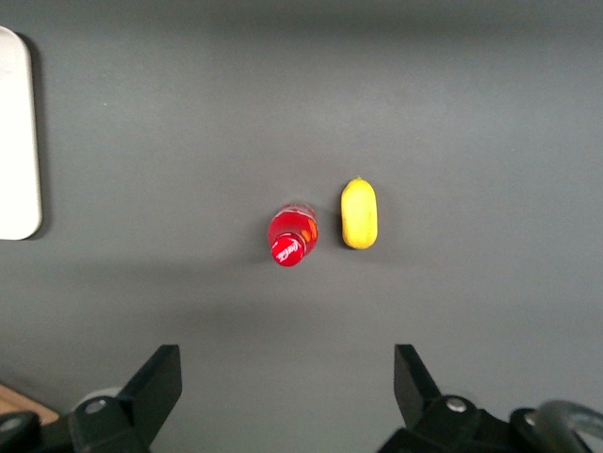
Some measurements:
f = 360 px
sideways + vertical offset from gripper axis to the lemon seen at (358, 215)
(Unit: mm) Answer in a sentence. Aligning the claw with the lemon seen at (358, 215) in the tool frame takes 71 mm right and 30 mm up.
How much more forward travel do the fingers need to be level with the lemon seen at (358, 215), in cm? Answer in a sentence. Projected onto the approach axis, the distance from the fingertips to the lemon seen at (358, 215) comes to 29.0 cm.
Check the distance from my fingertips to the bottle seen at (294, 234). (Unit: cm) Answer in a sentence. The Euclidean distance from the gripper fingertips to the bottle seen at (294, 234) is 16.9 cm.
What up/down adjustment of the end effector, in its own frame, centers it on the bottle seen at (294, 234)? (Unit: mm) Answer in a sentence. The gripper's vertical error to the bottle seen at (294, 234), expressed in its own frame, is 26 mm up.
